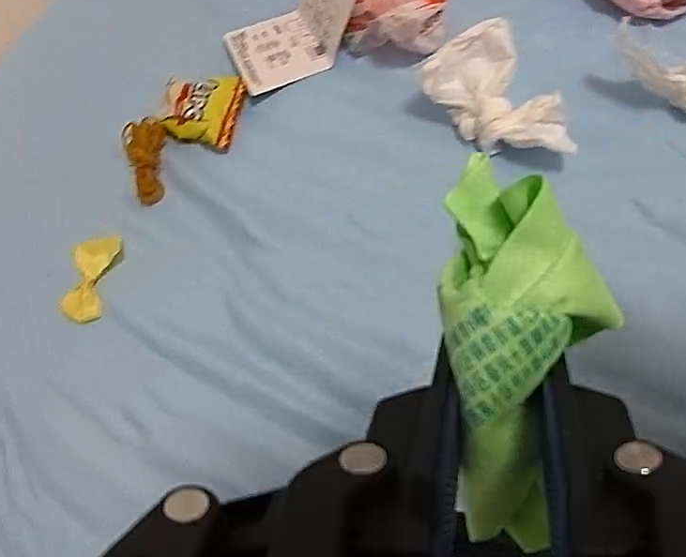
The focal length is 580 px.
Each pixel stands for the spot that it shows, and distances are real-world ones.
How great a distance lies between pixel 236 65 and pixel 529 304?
1.377 feet

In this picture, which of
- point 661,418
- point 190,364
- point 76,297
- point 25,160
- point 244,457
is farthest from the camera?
point 25,160

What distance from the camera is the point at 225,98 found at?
1.391 feet

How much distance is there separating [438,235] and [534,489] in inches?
10.28

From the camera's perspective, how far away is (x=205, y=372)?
1.168ft

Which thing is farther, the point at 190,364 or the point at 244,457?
the point at 190,364

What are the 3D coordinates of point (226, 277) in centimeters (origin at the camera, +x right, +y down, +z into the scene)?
(-7.8, 0.0, 37.8)

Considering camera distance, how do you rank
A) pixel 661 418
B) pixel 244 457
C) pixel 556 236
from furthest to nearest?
1. pixel 244 457
2. pixel 661 418
3. pixel 556 236

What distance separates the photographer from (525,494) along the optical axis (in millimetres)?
105

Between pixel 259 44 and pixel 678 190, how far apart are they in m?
0.347

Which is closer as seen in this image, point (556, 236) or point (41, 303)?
point (556, 236)

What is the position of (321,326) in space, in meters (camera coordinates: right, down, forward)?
(-0.014, 0.029, 0.350)

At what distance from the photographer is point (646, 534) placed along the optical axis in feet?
0.199

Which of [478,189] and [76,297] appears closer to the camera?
[478,189]

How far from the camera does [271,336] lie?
356mm

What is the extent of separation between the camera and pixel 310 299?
359 millimetres

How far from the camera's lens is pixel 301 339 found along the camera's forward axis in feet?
1.149

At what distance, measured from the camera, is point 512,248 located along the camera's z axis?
10.3cm

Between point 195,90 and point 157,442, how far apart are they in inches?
10.02

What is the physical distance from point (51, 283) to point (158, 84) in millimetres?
192

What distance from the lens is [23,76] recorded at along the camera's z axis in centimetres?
53.7

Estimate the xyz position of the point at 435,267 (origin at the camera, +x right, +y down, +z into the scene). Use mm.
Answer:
(57, -7, 348)

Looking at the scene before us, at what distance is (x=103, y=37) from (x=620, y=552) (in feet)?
2.010
